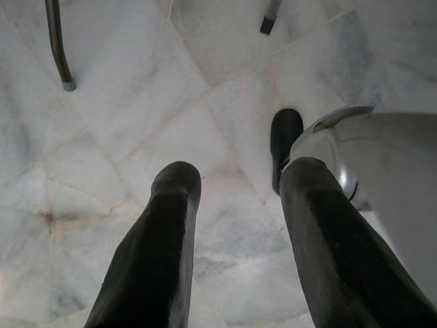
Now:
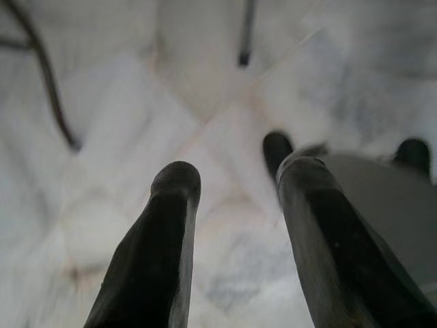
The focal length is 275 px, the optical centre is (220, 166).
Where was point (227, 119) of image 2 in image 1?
[237, 86]
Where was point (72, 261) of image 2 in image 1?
[49, 203]
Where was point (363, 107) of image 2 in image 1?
[377, 101]
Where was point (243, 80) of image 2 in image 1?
[262, 48]
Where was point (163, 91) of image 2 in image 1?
[175, 43]
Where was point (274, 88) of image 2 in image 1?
[292, 63]
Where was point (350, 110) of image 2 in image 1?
[363, 102]
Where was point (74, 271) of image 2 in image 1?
[50, 214]
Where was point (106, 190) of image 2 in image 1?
[96, 137]
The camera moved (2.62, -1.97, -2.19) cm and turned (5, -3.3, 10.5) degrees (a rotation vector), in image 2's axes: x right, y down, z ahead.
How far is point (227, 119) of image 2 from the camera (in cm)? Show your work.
In image 1: (237, 86)
Lens distortion: small
With the camera's turn undone = (237, 86) rotated by (-5, 3.3, -10.5) degrees = (240, 108)
Shift in x = 240 - 227 = 13 px
Pixels from centre = 240 - 220 = 20 px
Depth = (focal length * move right - pixels from centre * move ahead) / shift = (275 * 2.62 - 20 * (-2.19)) / 13 = (720.5 - (-43.8)) / 13 = 764.3 / 13 = 58.8 cm
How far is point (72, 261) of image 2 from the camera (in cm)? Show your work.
In image 1: (49, 203)
Lens distortion: small
With the camera's turn undone = (49, 203) rotated by (-5, 3.3, -10.5) degrees = (79, 255)
Shift in x = 79 - 72 = 7 px, too small to triangulate
Estimated depth ≈ 67.3 cm
